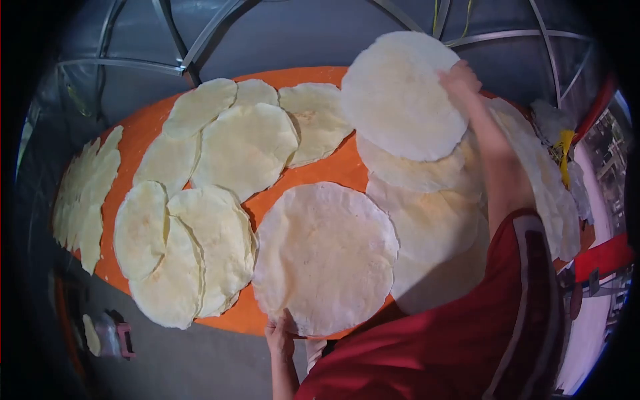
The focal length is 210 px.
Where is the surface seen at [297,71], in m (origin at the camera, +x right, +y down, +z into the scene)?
(-0.132, -0.566, 0.767)

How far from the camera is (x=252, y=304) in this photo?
0.43 m

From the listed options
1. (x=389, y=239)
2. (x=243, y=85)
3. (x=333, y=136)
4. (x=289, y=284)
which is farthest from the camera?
(x=243, y=85)

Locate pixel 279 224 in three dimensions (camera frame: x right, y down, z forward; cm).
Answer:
(-12.2, 6.0, 50.1)

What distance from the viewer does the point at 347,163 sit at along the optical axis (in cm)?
57.1

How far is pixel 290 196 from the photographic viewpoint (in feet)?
1.64

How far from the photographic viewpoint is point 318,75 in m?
0.73

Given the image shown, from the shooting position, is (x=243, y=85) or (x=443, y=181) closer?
(x=443, y=181)

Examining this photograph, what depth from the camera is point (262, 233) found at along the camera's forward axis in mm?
498

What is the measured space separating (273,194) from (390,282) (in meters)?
0.38

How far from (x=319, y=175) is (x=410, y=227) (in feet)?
0.92

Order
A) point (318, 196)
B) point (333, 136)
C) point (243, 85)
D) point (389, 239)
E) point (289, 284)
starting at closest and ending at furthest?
point (289, 284) → point (389, 239) → point (318, 196) → point (333, 136) → point (243, 85)

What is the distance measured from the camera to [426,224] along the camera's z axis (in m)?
0.48

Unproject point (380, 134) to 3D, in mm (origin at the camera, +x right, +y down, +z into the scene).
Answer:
(129, -163, 473)

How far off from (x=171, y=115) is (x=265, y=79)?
1.496 ft

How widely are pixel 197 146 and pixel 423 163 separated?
0.74 metres

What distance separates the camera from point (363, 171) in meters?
0.56

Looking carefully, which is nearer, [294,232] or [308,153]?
[294,232]

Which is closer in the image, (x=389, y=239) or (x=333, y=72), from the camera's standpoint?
(x=389, y=239)

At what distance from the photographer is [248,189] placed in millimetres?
530

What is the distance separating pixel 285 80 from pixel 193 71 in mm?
543

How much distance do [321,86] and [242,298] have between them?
0.74 meters

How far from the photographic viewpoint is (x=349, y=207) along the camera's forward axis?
518mm
